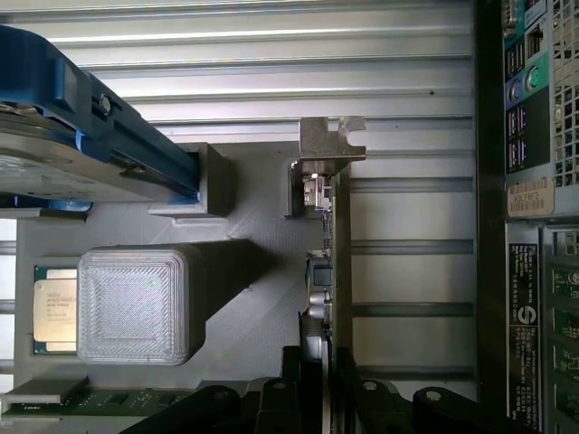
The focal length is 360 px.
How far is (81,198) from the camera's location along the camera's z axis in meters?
0.205

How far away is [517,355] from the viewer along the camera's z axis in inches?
7.83

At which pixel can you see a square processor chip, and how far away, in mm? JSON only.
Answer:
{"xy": [54, 307], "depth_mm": 213}

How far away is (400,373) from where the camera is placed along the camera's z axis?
0.222 m

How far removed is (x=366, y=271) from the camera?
8.91 inches

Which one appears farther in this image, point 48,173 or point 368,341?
point 368,341

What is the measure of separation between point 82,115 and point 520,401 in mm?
248

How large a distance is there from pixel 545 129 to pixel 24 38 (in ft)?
0.667

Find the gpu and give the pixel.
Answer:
(330, 271)

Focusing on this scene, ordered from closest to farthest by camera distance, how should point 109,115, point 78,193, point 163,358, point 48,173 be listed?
point 163,358 → point 109,115 → point 48,173 → point 78,193

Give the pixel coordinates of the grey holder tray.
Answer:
(244, 298)

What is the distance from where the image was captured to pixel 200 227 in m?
0.228

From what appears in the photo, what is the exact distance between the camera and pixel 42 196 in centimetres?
20.1

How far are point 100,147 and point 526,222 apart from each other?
0.211 meters

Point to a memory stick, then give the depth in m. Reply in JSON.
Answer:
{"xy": [90, 398], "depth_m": 0.213}

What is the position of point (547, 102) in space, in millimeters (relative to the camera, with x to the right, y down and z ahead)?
(124, -57, 168)

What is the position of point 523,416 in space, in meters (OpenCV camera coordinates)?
(0.131, 0.109, 0.197)

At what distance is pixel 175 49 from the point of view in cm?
24.0

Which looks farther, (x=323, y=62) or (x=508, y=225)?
(x=323, y=62)

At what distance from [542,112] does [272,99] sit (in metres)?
0.151

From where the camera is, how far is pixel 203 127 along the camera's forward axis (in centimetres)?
23.7
